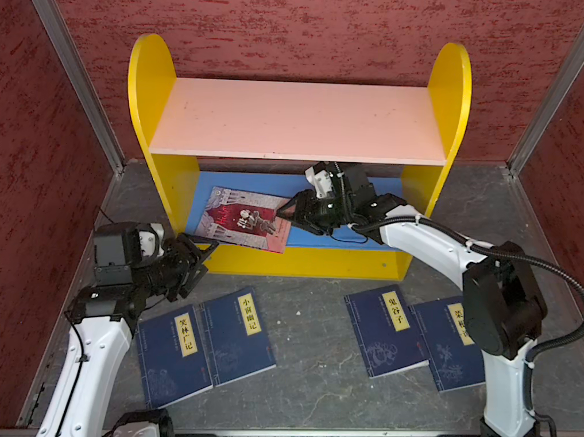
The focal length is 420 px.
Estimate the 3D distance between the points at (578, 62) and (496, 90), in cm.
18.4
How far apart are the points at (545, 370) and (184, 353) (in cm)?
75.4
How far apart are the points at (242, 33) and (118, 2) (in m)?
0.27
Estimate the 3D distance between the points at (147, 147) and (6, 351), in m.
0.51
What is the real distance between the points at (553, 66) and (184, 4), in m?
0.89
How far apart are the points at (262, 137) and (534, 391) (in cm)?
74.0
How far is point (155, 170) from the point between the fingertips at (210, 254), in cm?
19.1
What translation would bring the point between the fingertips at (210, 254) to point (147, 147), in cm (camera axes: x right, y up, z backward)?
-7.9, 19.1, 11.3
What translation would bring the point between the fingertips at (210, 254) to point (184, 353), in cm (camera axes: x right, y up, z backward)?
-6.9, -21.5, -7.2
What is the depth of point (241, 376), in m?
0.84
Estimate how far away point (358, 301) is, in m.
0.95
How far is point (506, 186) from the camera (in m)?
1.20
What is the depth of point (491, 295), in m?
0.52
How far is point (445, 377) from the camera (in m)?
0.84
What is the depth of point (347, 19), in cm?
92.3
